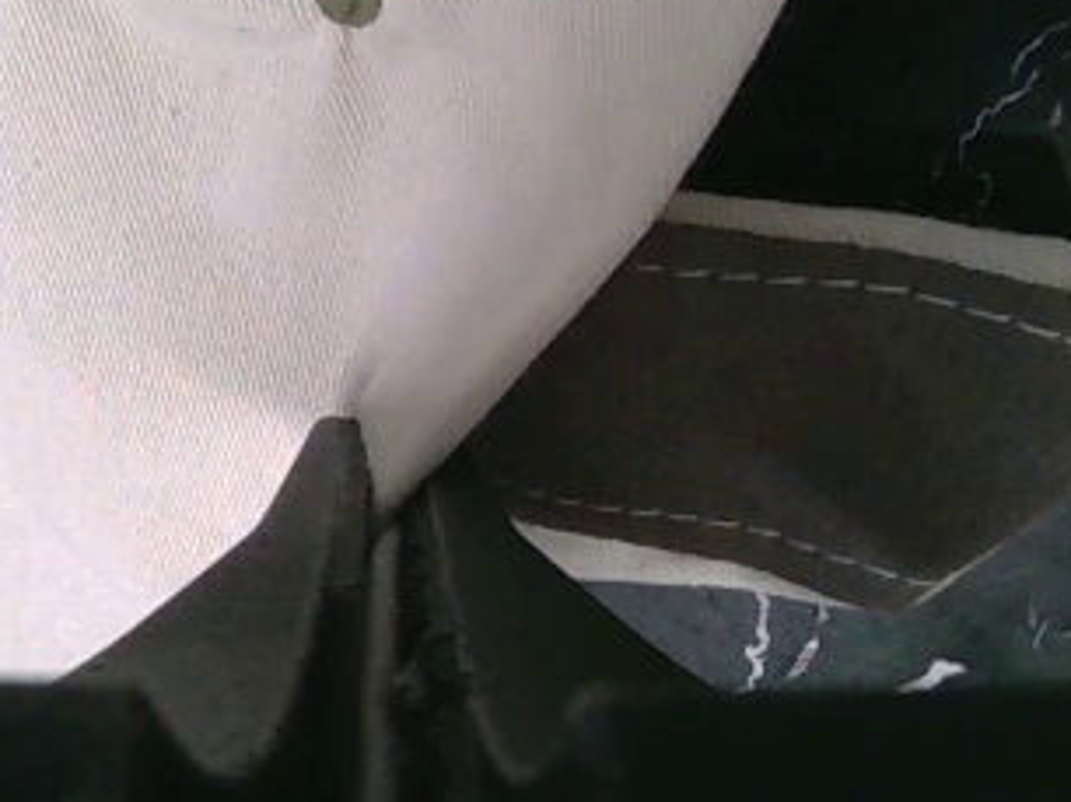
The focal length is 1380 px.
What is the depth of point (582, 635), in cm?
8.6
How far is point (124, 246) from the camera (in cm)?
14.7
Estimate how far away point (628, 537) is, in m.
0.139
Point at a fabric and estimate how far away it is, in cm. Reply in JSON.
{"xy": [824, 404], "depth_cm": 12.9}
